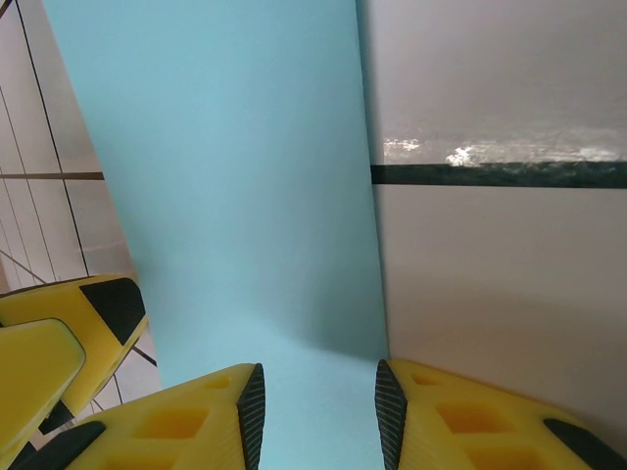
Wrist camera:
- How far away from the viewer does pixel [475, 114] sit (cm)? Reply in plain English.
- Pixel [475, 114] is at a depth of 6.5 cm.
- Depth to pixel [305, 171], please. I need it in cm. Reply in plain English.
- From where the picture was taken, pixel [305, 171] is about 9.5 cm away.
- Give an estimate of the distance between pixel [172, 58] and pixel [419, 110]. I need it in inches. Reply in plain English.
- The actual distance between pixel [172, 58] and pixel [419, 110] is close to 3.4 in.
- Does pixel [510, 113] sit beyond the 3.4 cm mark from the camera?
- yes
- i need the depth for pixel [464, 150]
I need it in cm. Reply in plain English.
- Pixel [464, 150] is at a depth of 6.8 cm.
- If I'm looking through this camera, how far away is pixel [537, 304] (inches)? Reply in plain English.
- The camera is separated from pixel [537, 304] by 2.6 in.
